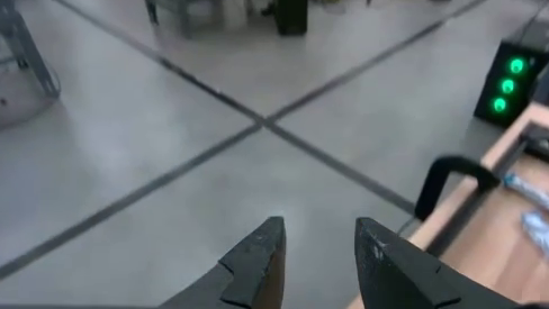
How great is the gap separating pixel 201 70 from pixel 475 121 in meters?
1.979

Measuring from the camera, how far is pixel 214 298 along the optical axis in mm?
60

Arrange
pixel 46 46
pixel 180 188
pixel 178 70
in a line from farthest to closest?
pixel 46 46 > pixel 178 70 > pixel 180 188

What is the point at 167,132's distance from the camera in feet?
7.430

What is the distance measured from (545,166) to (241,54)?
2725 mm

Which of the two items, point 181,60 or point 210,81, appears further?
point 181,60

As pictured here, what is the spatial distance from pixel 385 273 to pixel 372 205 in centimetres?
172.0

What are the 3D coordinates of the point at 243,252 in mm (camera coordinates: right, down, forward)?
(-7, 21, 79)

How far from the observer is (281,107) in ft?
7.967

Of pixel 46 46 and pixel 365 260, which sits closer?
pixel 365 260

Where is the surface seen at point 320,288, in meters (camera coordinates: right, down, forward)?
(0.179, 0.525, 1.396)

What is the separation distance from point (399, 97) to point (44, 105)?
242.4 cm

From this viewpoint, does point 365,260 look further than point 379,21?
No

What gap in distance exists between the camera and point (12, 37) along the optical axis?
8.645ft

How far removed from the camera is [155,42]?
3.318 metres

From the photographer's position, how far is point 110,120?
2372 millimetres

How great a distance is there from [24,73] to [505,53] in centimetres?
332.2

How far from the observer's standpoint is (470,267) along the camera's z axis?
449 mm

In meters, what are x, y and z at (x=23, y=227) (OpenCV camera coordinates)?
(-1.154, 0.337, 1.693)

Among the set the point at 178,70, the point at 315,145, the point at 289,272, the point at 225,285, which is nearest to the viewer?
the point at 225,285

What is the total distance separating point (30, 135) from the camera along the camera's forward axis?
2268 mm

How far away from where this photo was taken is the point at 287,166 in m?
1.966

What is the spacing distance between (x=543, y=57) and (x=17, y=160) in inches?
111.91
